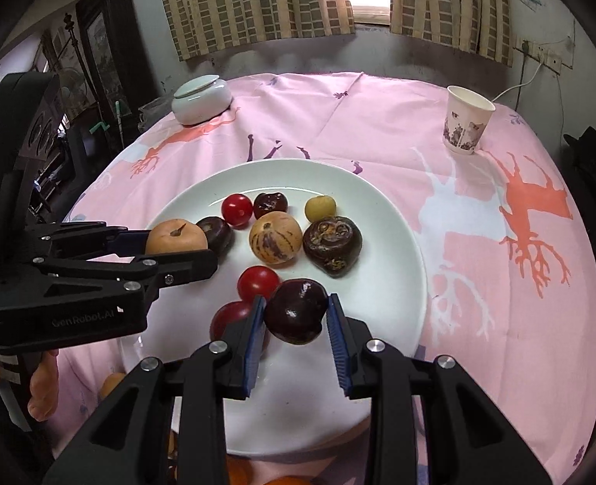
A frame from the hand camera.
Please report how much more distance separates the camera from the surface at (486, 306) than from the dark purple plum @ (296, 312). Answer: 1.7 inches
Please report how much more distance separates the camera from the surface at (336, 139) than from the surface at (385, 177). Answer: 2.3 inches
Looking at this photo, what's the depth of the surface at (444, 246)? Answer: 7.2 inches
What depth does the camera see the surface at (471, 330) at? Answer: 5.4 inches
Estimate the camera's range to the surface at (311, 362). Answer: 5.8 inches
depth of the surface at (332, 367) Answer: 5.6 inches
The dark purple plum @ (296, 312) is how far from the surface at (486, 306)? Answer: 6.4 inches
